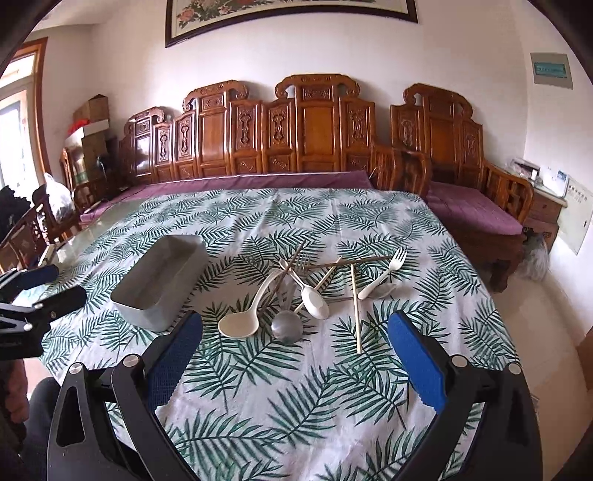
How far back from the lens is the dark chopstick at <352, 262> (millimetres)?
422 millimetres
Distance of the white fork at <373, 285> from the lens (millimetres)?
360 millimetres
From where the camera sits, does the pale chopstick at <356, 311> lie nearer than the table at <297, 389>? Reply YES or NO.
NO
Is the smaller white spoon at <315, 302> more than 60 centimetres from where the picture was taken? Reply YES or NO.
NO
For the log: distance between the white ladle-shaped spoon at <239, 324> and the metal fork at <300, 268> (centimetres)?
16.4 centimetres
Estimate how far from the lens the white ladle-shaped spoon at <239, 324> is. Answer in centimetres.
30.4 centimetres
